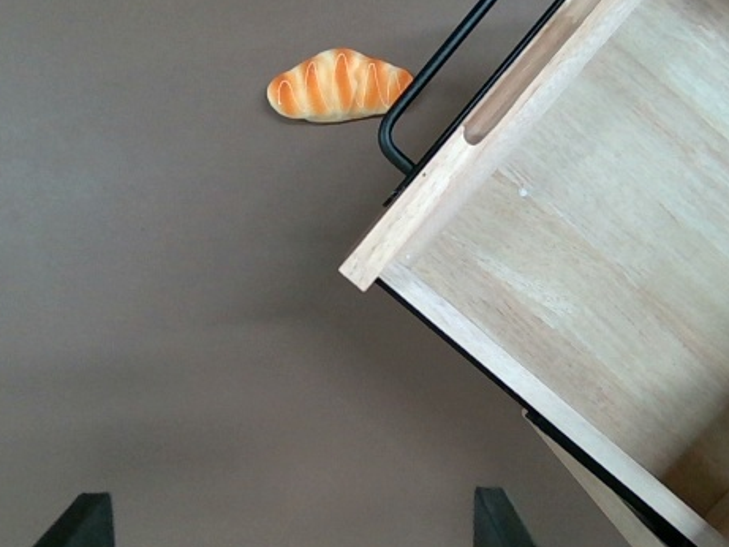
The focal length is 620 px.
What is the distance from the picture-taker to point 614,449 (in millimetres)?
319

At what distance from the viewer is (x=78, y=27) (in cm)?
56.6

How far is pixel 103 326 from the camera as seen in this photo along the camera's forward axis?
1.961 ft

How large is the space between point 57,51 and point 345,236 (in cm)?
32.6

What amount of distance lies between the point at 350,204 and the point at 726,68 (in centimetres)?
31.8

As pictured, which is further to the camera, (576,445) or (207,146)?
(207,146)

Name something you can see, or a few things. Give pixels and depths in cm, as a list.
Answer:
- drawer [615,250]: 38.5 cm

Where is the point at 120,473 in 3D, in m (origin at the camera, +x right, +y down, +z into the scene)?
(-0.250, 0.205, 0.614)

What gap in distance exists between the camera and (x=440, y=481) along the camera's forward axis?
61.9 centimetres

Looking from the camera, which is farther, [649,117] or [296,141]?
[296,141]

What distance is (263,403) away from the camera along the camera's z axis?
609mm

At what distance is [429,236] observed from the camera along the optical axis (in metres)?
0.349

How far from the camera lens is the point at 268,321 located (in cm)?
60.0

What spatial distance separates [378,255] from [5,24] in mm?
499

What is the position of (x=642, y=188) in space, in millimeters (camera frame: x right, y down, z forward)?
(170, -52, 383)

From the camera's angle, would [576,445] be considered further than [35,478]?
No

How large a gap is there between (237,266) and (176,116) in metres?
0.155

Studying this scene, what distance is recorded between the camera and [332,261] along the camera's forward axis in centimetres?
59.4
